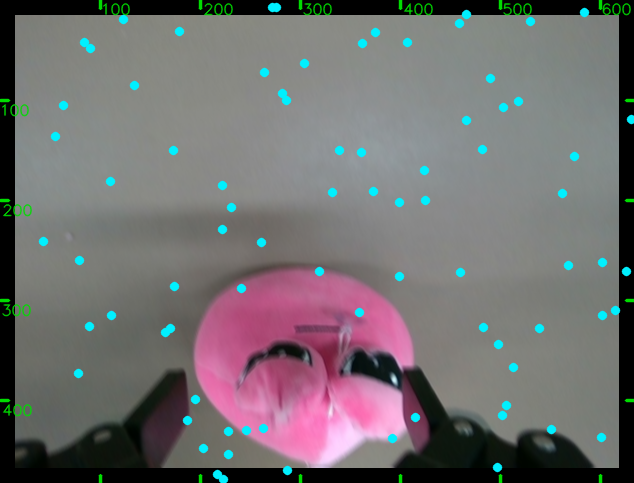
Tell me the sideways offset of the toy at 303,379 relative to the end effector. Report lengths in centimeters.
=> right 0.2 centimetres
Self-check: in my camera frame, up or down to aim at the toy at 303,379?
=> down
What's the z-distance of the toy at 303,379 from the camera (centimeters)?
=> ~21.5 centimetres
